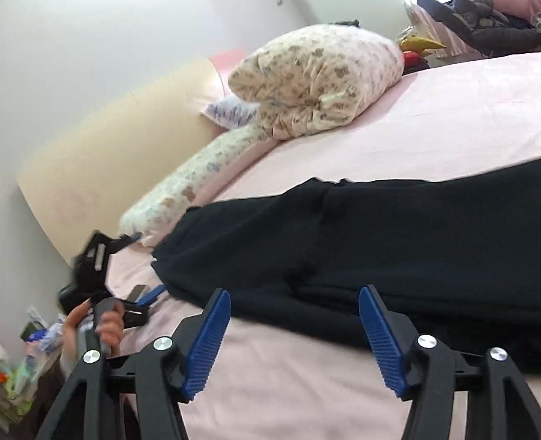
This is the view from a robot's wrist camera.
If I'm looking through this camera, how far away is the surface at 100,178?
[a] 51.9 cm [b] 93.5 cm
b
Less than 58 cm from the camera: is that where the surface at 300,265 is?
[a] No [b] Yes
b
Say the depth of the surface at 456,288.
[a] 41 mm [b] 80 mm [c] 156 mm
c
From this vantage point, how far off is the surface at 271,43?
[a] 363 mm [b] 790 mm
b
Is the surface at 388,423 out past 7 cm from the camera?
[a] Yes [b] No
a
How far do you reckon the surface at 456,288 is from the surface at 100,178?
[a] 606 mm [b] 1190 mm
b
